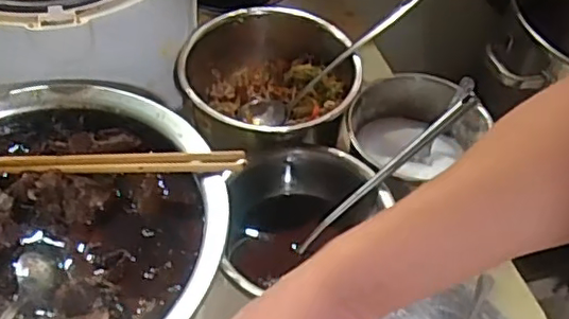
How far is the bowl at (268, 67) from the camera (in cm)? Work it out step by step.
Opposite edges: (174, 75), (362, 75)
True span ~ 20.9 cm
Apparent span = 362 - 174 = 188 px
Focal length ~ 630 px
Depth = focal length * true span / apparent span = 630 * 20.9 / 188 = 70.0 cm
